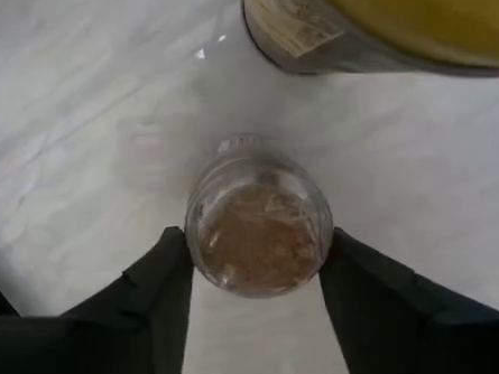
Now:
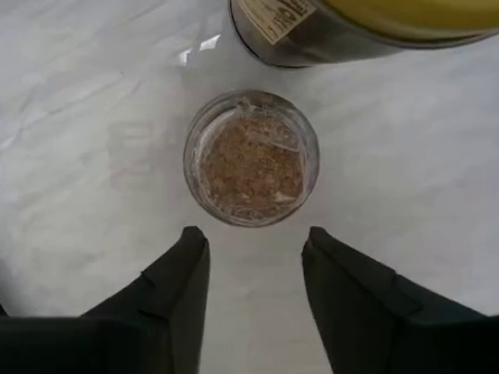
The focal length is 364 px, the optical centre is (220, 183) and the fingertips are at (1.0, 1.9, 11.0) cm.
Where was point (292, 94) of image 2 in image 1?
[317, 102]
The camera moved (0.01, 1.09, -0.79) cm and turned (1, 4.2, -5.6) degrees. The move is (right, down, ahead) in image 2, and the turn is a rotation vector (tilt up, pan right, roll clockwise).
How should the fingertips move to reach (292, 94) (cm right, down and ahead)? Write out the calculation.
Same point in image 1: (317, 102)
Lens distortion: small
With the camera's turn undone = (317, 102) rotated by (-1, -4.2, 5.6) degrees = (296, 118)
Shift in y = 118 - 94 = 24 px
Pixels from centre = 118 - 183 = -65 px
Depth = (focal length · move down - pixels from centre · move ahead) / shift = (364 · 1.09 - (-65) · (-0.79)) / 24 = (396.76 - 51.35) / 24 = 345.41 / 24 = 14.4 cm
Right of the camera = (x - centre x) · depth / focal length = (292 - 220) · 14.4 / 364 = 2.8 cm
Down from the camera = (y - centre y) · depth / focal length = (94 - 183) · 14.4 / 364 = -3.5 cm
From the fingertips = (right, down, depth) - fingertips = (2.8, -3.5, 14.4) - (1.0, 1.9, 11.0) = (1.8, -5.4, 3.4) cm
Between the fingers? no
